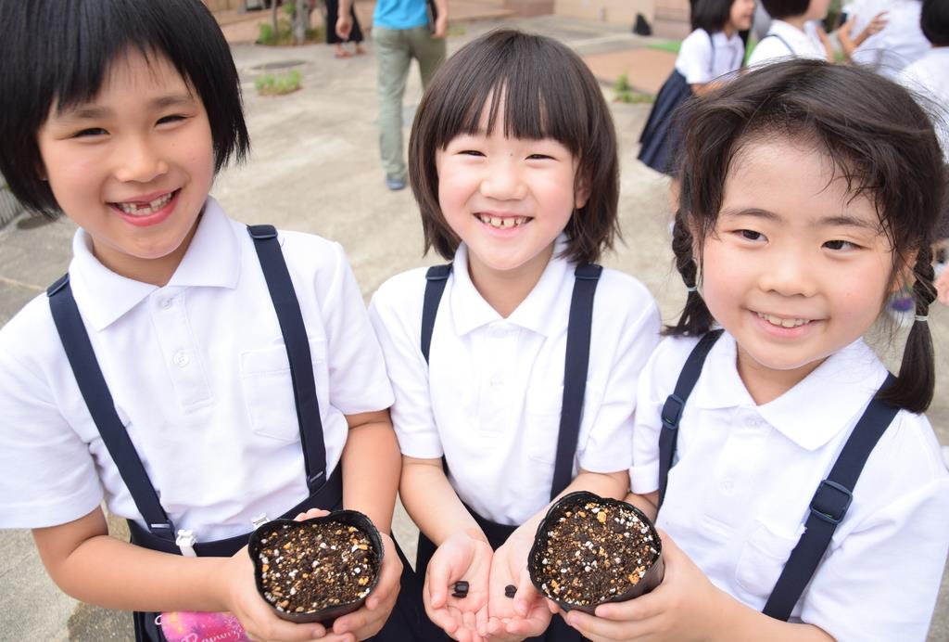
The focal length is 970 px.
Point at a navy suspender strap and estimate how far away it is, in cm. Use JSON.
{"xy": [106, 407], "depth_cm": 81.2}
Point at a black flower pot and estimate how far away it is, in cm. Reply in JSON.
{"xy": [316, 565], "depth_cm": 76.9}
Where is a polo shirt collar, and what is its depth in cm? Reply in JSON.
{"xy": [803, 399], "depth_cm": 82.4}
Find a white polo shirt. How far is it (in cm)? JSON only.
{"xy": [512, 381], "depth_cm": 94.1}
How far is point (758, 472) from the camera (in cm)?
84.0
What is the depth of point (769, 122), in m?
0.77
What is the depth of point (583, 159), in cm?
92.4
